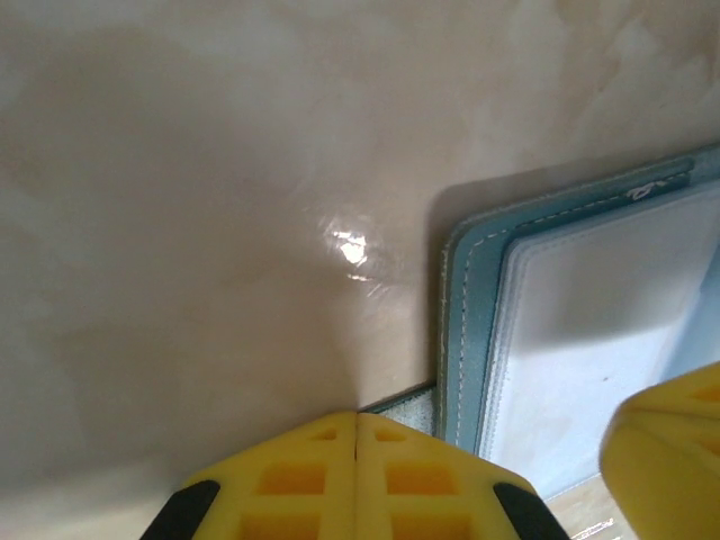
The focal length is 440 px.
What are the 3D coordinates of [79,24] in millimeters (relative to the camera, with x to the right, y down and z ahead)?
(-28, -26, 45)

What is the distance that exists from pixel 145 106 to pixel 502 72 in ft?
0.165

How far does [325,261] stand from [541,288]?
42 millimetres

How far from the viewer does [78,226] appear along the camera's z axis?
5.4 centimetres

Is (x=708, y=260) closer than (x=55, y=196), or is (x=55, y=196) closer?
(x=55, y=196)

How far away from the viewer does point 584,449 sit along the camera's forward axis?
0.416 ft

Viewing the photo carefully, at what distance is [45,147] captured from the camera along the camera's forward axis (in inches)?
1.93

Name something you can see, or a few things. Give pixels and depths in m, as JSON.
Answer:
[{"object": "holder", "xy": [584, 326], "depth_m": 0.095}]

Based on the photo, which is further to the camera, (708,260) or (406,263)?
(708,260)

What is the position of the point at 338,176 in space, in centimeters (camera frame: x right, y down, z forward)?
(-0.2, -1.4, 6.4)

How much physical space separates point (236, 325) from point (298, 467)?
0.083ft

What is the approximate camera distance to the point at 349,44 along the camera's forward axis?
5.6 cm

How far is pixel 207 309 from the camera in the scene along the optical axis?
67 millimetres

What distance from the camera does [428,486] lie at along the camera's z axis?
0.073 meters

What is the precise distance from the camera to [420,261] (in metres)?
0.078

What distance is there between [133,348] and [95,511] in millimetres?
36

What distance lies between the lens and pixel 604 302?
3.66 inches

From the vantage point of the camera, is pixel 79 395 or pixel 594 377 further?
pixel 594 377
